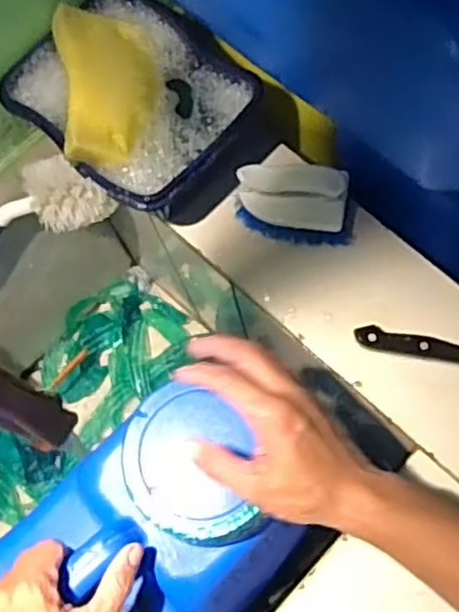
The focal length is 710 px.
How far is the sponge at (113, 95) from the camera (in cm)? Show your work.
Endpoints: (100, 14), (115, 167)
Actual span: about 13.2 cm
Span in the image = sqrt((115 - 100)^2 + (167 - 14)^2) = 154 px
Distance from the camera = focal length * actual span / span in the image = 710 * 13.2 / 154 = 60.9 cm
